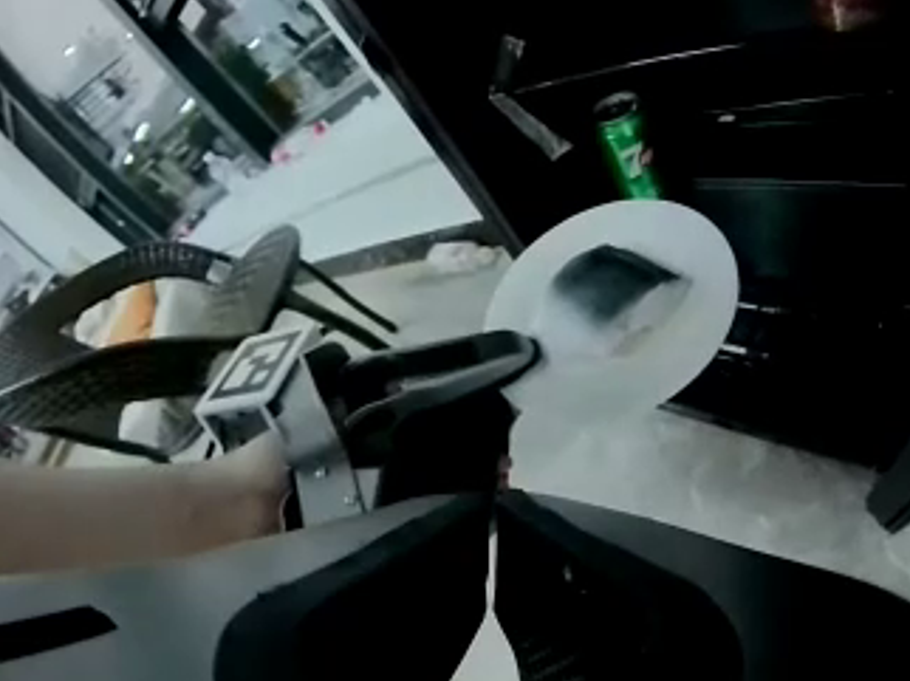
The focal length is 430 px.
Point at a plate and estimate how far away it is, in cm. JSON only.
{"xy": [671, 329], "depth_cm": 19.9}
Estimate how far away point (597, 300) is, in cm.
22.3
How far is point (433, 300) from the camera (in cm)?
103.3
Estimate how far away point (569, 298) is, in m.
0.23
